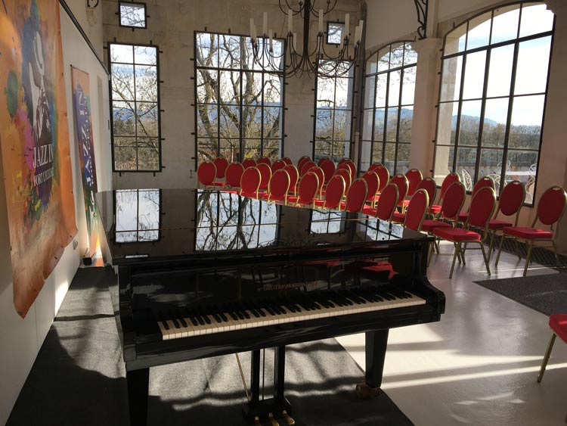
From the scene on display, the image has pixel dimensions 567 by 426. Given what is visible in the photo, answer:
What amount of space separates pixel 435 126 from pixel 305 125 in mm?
3665

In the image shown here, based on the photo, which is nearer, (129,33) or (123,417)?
(123,417)

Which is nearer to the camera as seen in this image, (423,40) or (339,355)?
(339,355)

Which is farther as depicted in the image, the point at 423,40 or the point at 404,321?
the point at 423,40

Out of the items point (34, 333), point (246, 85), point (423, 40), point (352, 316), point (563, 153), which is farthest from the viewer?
point (246, 85)

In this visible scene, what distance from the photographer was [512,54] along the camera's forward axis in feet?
24.0

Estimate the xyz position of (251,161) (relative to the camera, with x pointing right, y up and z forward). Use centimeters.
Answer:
(-67, 107, 950)

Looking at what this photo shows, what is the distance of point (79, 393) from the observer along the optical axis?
267cm

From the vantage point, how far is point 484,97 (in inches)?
311

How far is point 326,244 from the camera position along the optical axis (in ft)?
7.18

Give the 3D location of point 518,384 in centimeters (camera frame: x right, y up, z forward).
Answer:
(150, -109, 291)

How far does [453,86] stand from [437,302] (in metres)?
7.62

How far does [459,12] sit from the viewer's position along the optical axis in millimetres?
8305

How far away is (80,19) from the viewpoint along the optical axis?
637cm

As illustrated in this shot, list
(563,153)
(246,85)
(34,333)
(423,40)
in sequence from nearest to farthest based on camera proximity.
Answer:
1. (34,333)
2. (563,153)
3. (423,40)
4. (246,85)

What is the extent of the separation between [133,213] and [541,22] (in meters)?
6.66

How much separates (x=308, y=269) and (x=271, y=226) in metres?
0.63

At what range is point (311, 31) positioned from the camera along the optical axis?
11484 mm

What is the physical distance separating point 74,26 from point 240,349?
488cm

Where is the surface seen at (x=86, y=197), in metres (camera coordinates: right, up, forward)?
(-2.35, 0.18, 5.43)

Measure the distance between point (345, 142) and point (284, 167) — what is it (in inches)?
178

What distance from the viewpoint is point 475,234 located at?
516 cm

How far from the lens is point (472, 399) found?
8.93 ft
